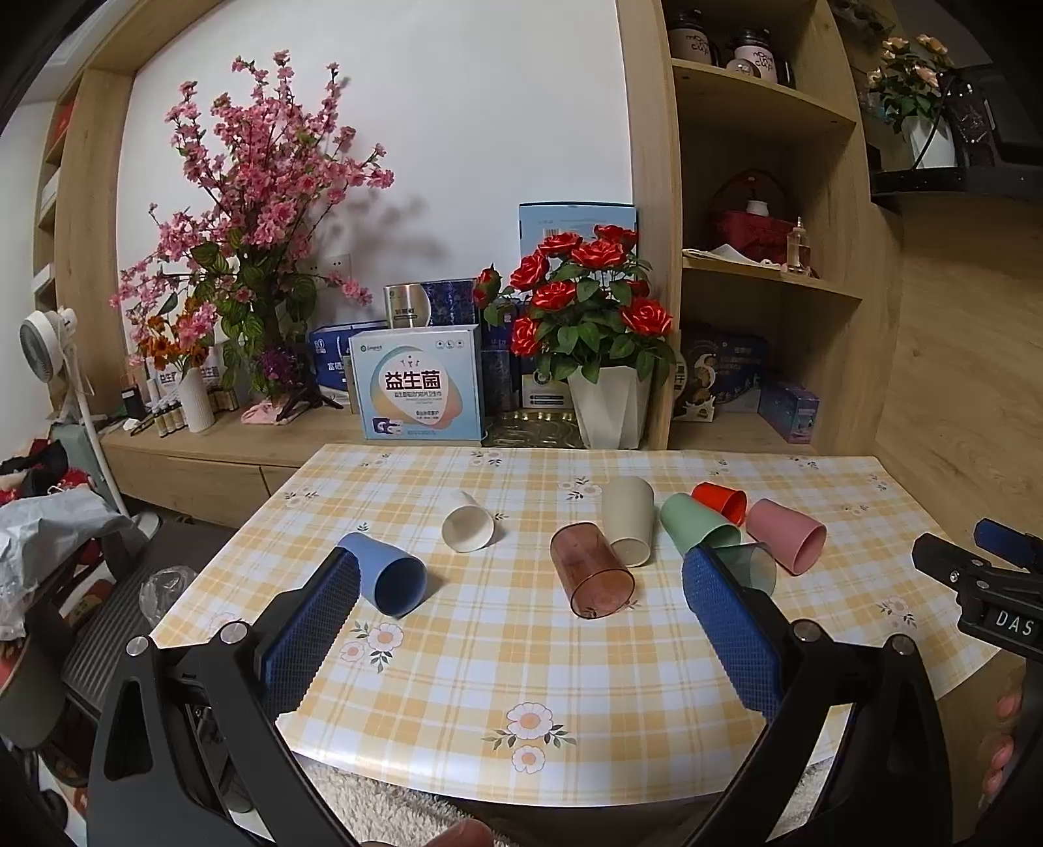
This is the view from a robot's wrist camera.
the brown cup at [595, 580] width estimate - 6.2 cm
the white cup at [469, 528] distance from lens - 50.6 cm
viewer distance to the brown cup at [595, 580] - 36.4 cm
